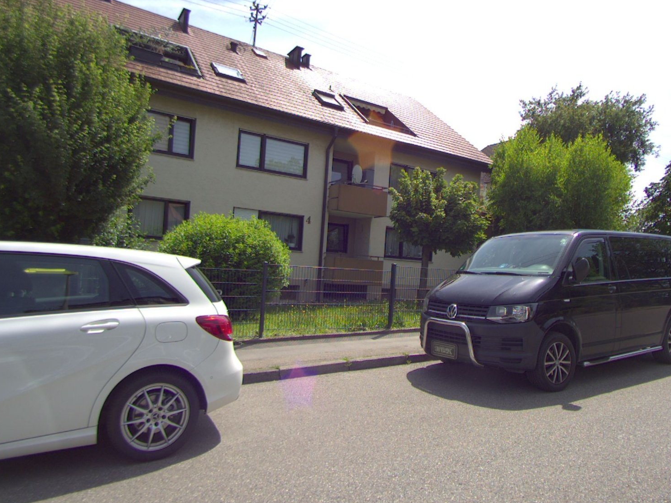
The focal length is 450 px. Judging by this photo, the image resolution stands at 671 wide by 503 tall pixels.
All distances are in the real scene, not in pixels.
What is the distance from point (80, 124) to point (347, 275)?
11074 millimetres

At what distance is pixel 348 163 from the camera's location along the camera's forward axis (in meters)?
19.5

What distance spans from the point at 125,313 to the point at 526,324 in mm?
4032

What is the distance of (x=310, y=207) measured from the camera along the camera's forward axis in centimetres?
1707

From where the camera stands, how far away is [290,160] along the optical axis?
665 inches

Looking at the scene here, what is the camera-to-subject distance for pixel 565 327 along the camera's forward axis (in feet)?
17.5

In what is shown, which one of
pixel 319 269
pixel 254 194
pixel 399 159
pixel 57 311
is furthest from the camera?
pixel 399 159

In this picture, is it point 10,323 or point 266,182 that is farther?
point 266,182

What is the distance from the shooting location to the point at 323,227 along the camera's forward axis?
17384mm

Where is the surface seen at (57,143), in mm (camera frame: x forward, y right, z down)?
(6589, -3965, -1492)

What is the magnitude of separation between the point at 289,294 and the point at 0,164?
35.5 ft

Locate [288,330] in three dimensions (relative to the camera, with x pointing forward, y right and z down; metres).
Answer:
(7.96, -0.82, 1.35)

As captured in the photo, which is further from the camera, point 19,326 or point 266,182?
point 266,182

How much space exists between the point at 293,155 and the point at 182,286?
13.9m

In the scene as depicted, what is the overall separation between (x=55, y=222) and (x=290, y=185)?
30.6ft

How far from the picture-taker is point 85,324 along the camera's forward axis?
3160 millimetres

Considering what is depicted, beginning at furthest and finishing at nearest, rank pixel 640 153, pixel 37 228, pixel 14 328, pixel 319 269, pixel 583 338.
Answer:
1. pixel 640 153
2. pixel 319 269
3. pixel 37 228
4. pixel 583 338
5. pixel 14 328

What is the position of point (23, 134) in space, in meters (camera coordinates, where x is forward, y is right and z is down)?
(7.01, -4.73, -1.70)

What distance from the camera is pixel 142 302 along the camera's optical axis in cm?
340

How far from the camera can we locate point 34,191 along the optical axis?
7.09 meters

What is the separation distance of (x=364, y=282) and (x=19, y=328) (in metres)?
14.7

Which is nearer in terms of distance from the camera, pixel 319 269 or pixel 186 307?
pixel 186 307

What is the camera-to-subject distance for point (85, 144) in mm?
7226
